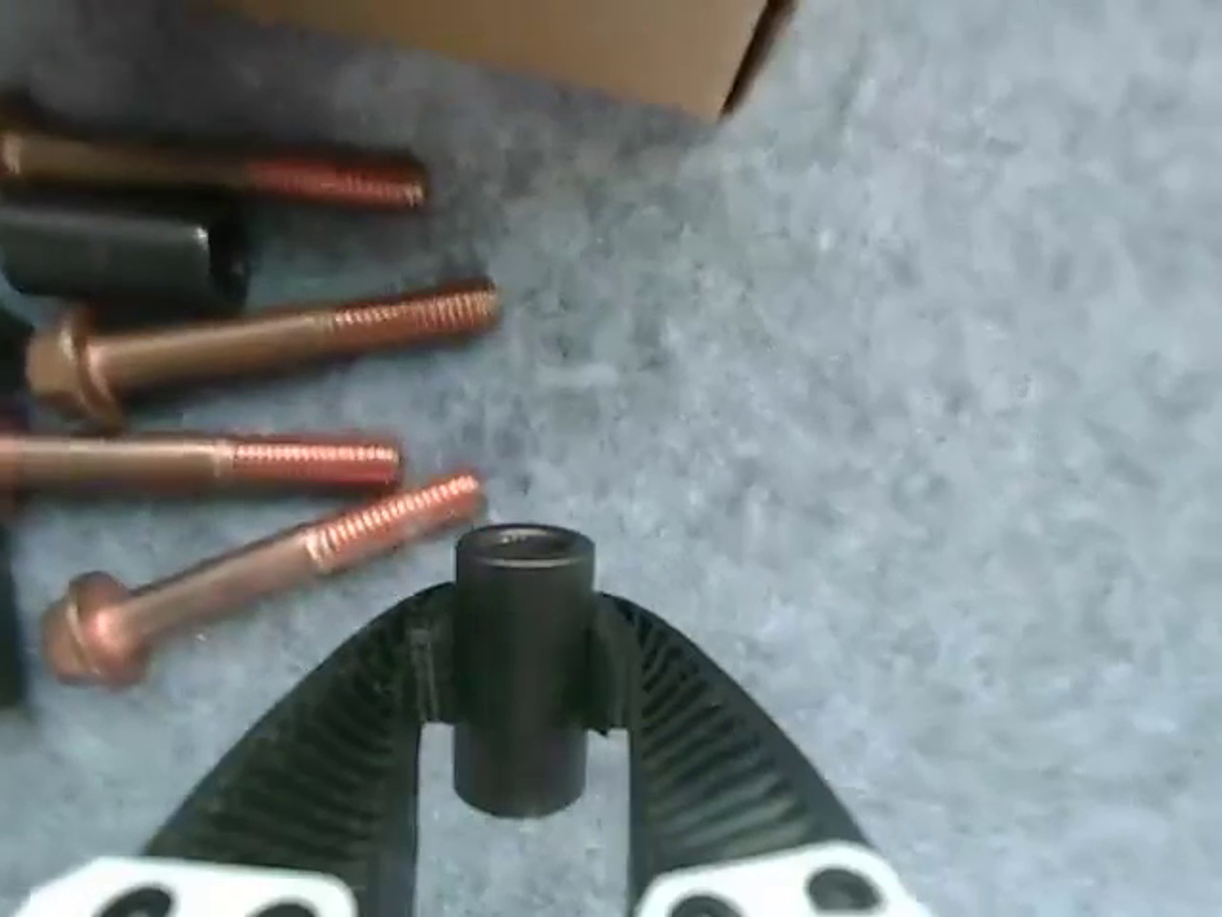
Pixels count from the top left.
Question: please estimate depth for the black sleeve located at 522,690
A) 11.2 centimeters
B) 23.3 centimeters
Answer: A)

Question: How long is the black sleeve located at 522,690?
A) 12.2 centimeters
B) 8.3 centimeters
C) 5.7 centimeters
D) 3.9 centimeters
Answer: D)

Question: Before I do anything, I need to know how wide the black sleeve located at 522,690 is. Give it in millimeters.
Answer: 18 millimeters

